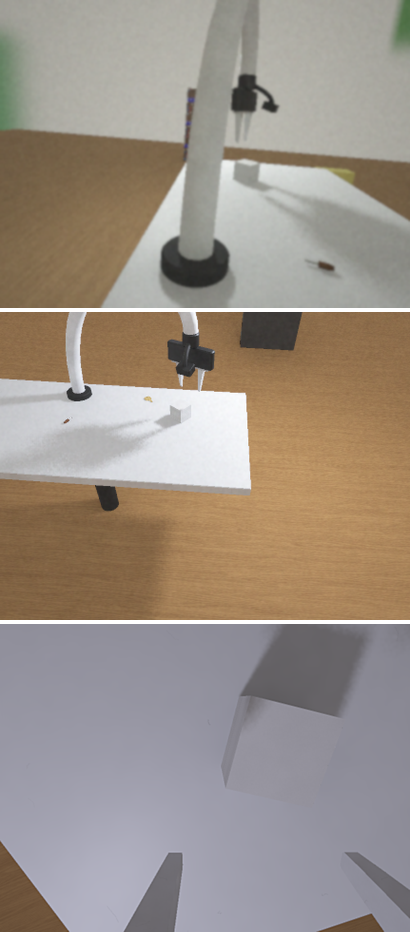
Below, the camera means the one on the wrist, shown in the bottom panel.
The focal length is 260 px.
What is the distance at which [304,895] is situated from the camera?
23.7 centimetres

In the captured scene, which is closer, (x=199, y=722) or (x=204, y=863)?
(x=199, y=722)

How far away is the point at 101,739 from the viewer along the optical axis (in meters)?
0.20

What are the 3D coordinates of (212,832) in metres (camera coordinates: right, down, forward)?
(0.006, 0.045, 0.220)

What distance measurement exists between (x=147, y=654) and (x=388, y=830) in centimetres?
23.4

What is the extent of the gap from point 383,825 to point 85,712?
0.828 ft

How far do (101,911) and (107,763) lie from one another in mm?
144

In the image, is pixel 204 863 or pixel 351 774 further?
pixel 204 863

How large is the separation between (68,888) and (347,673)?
287mm

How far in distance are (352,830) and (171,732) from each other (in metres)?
0.17

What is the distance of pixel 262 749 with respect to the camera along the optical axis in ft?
0.48

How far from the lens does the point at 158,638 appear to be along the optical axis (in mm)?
178

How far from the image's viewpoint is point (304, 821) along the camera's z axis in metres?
0.22

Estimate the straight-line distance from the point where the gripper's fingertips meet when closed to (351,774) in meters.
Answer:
0.14

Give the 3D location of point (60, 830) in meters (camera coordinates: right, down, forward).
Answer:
(-0.122, 0.044, 0.220)

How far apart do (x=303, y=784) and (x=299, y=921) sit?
0.542ft

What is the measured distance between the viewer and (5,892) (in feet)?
3.40

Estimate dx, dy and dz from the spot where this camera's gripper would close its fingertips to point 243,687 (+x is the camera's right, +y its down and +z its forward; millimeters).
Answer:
(5, -97, 80)

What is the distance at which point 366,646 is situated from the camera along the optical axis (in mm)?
178

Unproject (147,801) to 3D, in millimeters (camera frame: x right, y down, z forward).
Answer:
(-46, 19, 212)

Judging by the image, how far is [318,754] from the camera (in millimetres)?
146

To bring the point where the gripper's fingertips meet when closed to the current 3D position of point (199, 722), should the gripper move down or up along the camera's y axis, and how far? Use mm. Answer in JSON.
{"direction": "up", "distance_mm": 74}

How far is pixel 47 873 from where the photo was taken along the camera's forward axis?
9.16 inches

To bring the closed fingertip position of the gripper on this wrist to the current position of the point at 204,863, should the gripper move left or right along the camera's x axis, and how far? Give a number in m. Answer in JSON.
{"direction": "left", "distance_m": 0.023}
